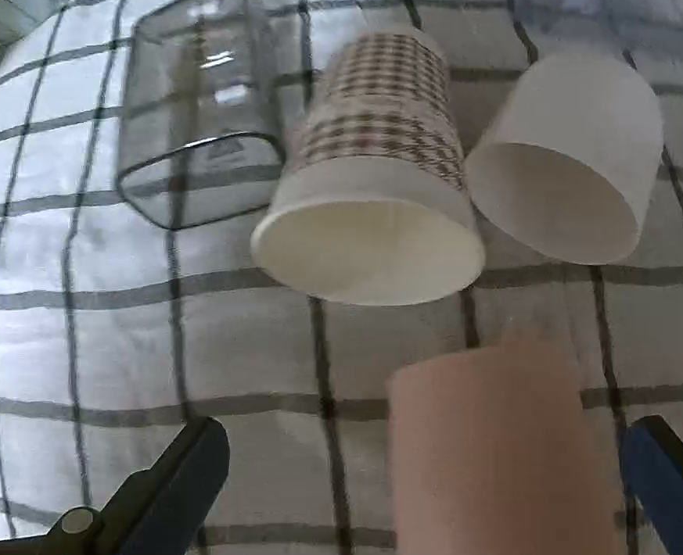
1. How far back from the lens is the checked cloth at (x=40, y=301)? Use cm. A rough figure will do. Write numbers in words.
Twenty centimetres.
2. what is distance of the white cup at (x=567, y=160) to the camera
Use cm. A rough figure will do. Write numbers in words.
Thirteen centimetres.
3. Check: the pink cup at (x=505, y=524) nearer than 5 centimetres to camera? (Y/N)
N.
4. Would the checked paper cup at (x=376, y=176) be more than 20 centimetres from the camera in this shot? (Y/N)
N.
